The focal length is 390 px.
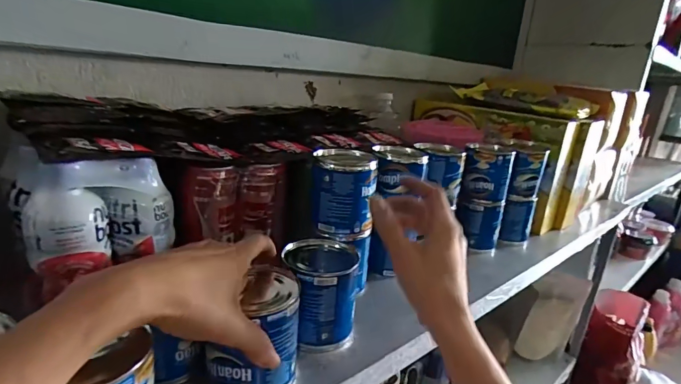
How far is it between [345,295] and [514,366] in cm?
92.5

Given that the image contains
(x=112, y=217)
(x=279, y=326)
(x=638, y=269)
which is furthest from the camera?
(x=638, y=269)

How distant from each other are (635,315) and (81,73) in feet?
4.946

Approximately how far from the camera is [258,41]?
56.8cm

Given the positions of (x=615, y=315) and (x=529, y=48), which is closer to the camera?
(x=529, y=48)

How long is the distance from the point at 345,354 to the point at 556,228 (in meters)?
0.557

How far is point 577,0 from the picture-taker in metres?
0.952

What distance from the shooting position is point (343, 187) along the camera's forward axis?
410 millimetres

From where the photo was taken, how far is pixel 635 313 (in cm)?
120.1

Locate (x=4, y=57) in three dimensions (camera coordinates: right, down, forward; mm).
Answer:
(-340, -136, 400)

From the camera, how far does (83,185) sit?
0.312m

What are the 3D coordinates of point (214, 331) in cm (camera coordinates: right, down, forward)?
(-7.9, 8.8, 24.8)

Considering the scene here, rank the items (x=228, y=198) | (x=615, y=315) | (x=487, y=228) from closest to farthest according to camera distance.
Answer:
(x=228, y=198) → (x=487, y=228) → (x=615, y=315)

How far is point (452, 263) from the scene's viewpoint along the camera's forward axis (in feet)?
1.041

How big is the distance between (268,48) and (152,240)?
343 mm

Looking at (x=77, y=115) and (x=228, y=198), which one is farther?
(x=228, y=198)

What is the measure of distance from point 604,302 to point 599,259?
379mm

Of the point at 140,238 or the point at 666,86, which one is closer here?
the point at 140,238

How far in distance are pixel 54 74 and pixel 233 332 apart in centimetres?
37.0

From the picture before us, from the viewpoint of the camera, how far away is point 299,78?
637 millimetres

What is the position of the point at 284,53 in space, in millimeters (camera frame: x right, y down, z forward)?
(-84, -208, 587)

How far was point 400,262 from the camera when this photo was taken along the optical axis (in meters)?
0.319

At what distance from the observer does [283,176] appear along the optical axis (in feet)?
1.467
